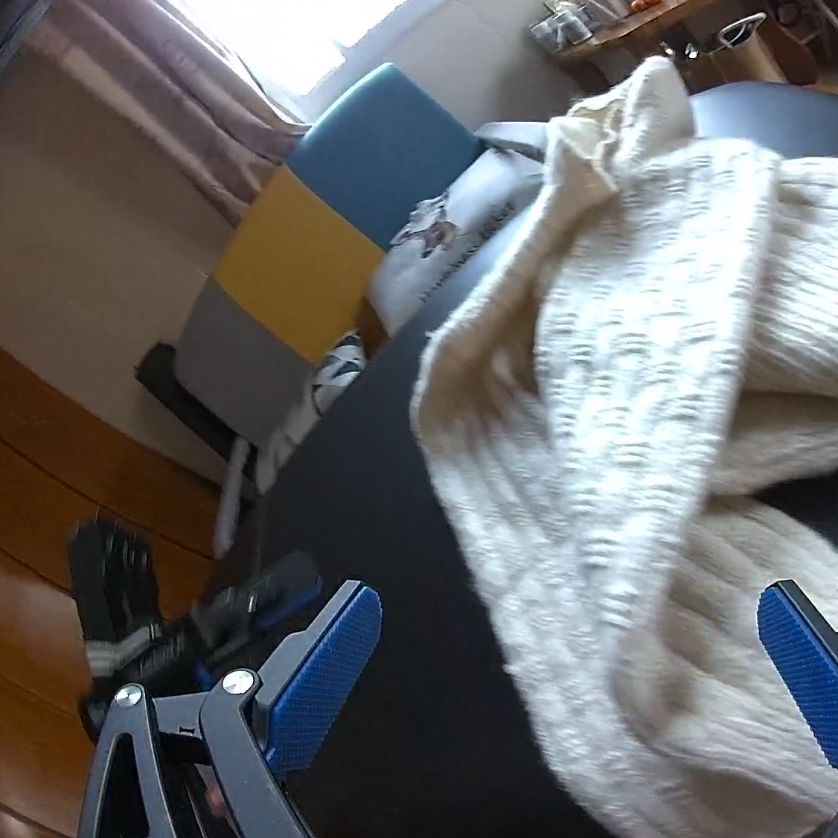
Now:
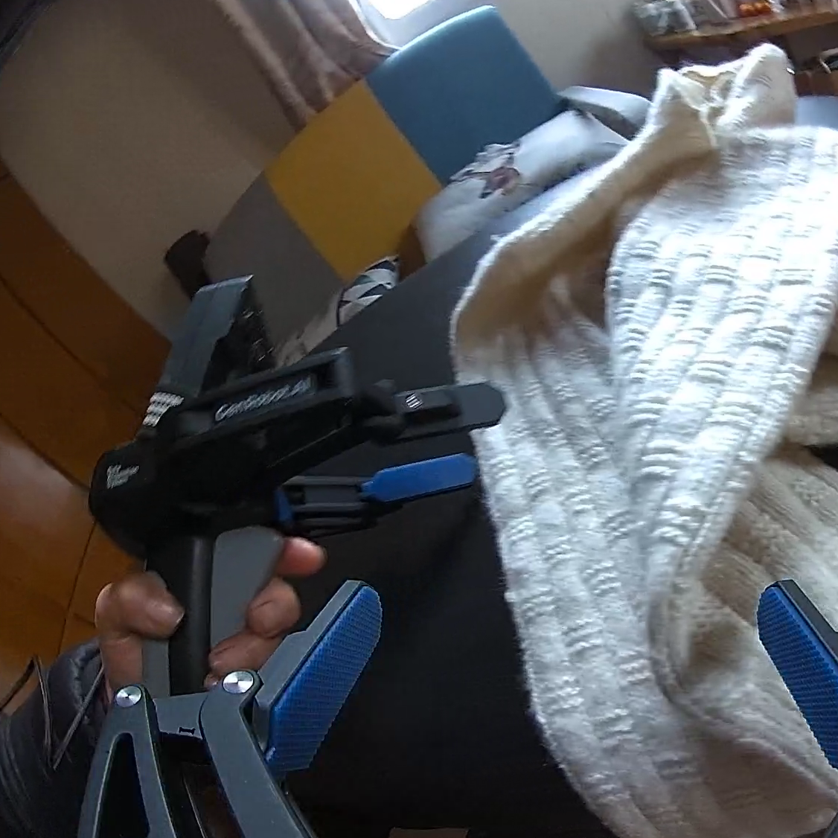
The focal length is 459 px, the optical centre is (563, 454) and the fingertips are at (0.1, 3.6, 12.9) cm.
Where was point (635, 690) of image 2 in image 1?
[624, 735]
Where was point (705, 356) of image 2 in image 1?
[625, 438]
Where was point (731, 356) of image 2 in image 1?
[648, 436]
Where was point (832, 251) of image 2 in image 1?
[735, 294]
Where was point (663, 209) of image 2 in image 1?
[576, 272]
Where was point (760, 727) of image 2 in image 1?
[728, 756]
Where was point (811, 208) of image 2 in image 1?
[714, 242]
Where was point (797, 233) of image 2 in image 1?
[701, 277]
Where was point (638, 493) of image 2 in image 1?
[589, 577]
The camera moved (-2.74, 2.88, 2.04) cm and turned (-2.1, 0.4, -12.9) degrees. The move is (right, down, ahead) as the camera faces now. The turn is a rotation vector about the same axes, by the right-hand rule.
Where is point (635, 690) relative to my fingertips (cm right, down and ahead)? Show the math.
In image 1: (624, 735)
Lens distortion: too large to triangulate
Depth ≈ 15.3 cm
Right of the camera ≈ 2.7 cm
Down from the camera ≈ 8.8 cm
From the fingertips = (right, down, depth) − fingertips = (2.7, 8.8, 15.3) − (0.1, 3.6, 12.9) = (2.6, 5.2, 2.4) cm
Is that point where the fingertips would close? no
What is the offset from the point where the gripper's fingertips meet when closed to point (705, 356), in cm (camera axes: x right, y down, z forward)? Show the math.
In image 1: (625, 438)
Lens distortion: too large to triangulate
Depth ≈ 16.7 cm
Right of the camera ≈ 5.5 cm
Down from the camera ≈ -3.8 cm
From the fingertips = (right, down, depth) − fingertips = (5.5, -3.8, 16.7) − (0.1, 3.6, 12.9) = (5.4, -7.4, 3.8) cm
Is that point where the fingertips would close? no
